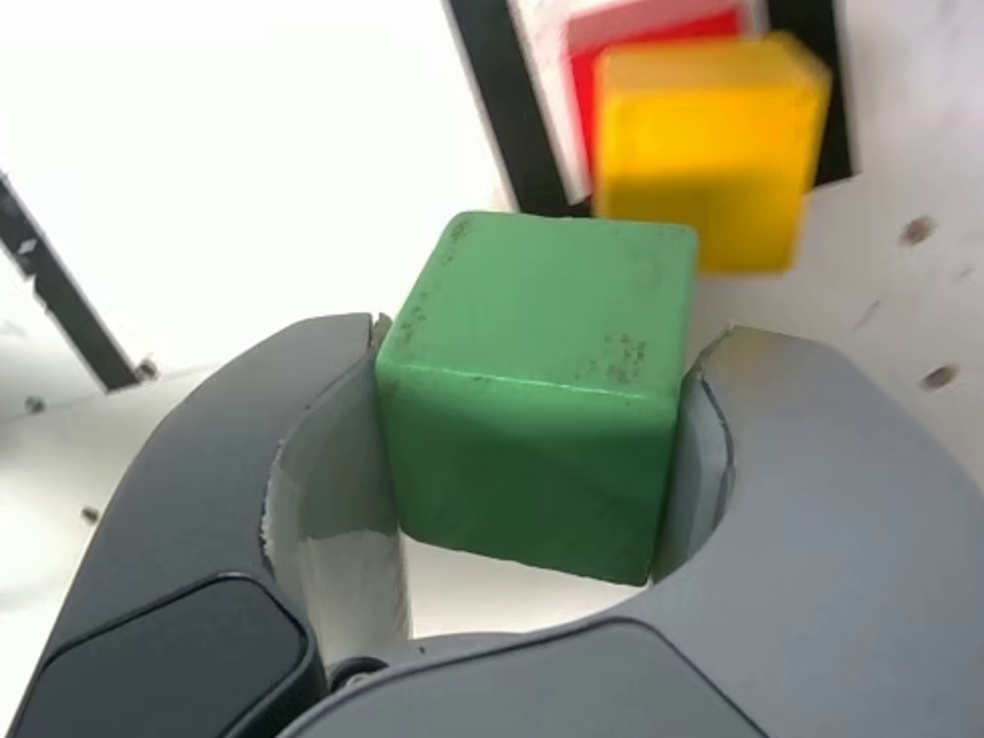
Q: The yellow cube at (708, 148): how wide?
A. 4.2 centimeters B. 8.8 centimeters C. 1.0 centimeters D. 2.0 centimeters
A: A
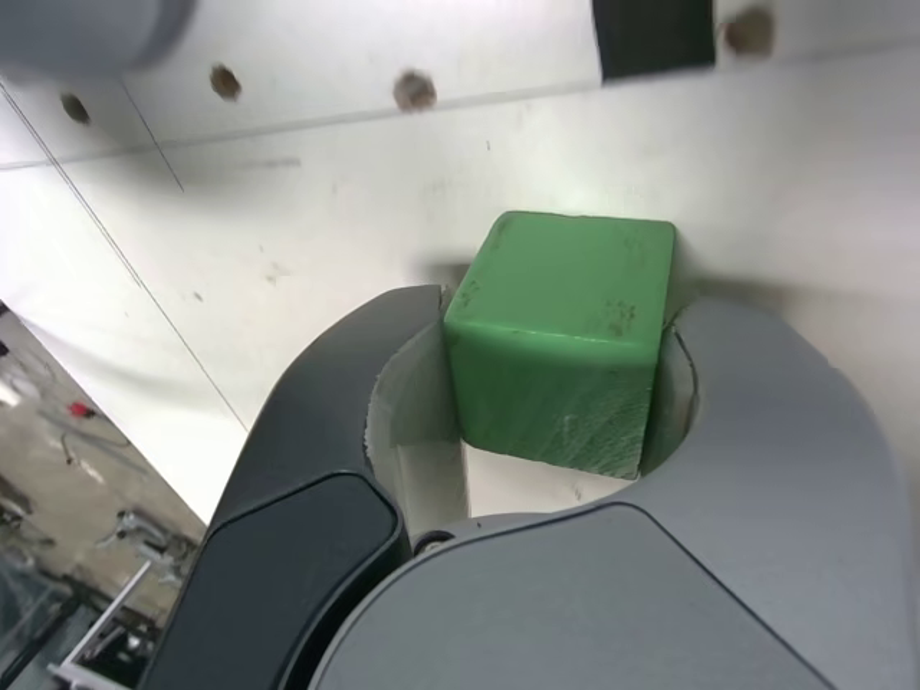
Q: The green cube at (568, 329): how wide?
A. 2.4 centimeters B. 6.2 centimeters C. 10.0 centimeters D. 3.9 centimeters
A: D
